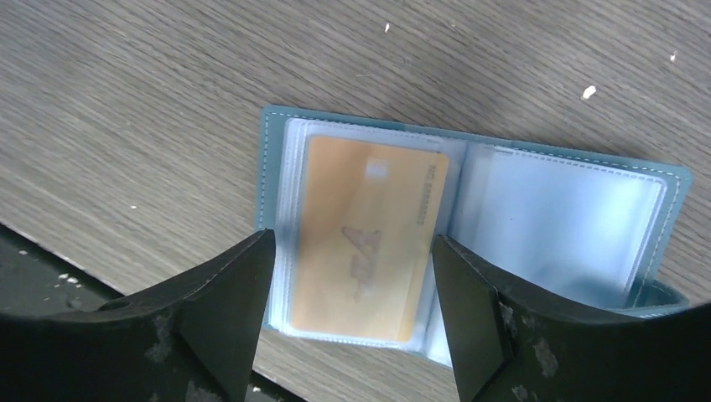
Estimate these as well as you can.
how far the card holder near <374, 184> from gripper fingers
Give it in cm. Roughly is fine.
The card holder near <374, 184> is located 3 cm from the end effector's fingertips.
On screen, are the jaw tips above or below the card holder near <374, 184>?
In the shot, the jaw tips are below the card holder near <374, 184>.
